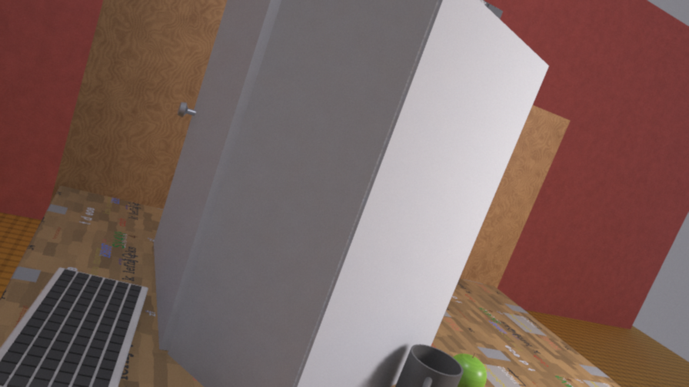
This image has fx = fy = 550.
The keyboard located at (73, 333) sits 26.1 in from the camera.
From the camera's viewpoint, the farther of pixel (379, 104) and pixel (208, 331) is pixel (208, 331).
The actual distance between the keyboard located at (73, 333) and pixel (151, 325) is close to 5.0 in.
The 3D distance between pixel (360, 365) and pixel (319, 71) comes to 15.0 in.
Along the camera's viewing axis, pixel (319, 71) is 23.7 in out.
Seen from the camera, pixel (151, 325) lies at a depth of 30.6 in.
Pixel (324, 112) is at a depth of 23.5 in.
In this image, the depth of pixel (166, 176) is roughly 49.0 in.
